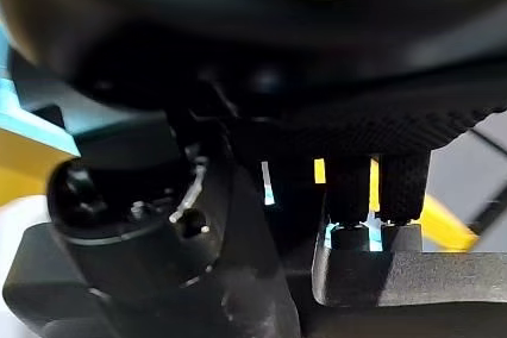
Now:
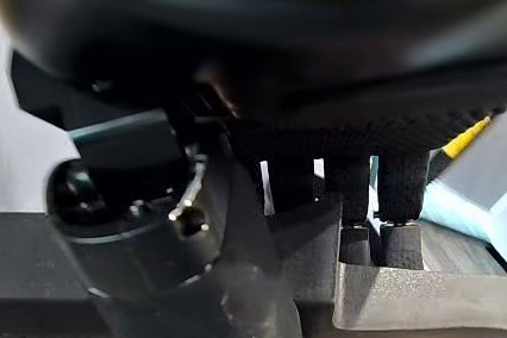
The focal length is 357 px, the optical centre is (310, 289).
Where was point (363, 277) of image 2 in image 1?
moved
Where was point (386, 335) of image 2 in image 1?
moved
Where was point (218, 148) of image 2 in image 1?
on the gripper
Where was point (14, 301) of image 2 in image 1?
on the gripper
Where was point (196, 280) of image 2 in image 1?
on the gripper
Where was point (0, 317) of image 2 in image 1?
on the gripper
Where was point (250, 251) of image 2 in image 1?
on the gripper
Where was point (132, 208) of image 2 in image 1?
on the gripper
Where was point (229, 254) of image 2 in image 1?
on the gripper
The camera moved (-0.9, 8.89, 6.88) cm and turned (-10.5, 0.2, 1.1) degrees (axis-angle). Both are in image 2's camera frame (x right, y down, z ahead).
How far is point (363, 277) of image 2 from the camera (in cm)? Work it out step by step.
In image 1: it moved, so can't triangulate
Depth by eye ~ 8.4 cm
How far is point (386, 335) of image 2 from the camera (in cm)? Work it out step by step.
In image 1: it moved, so can't triangulate
Depth by eye ~ 8.3 cm
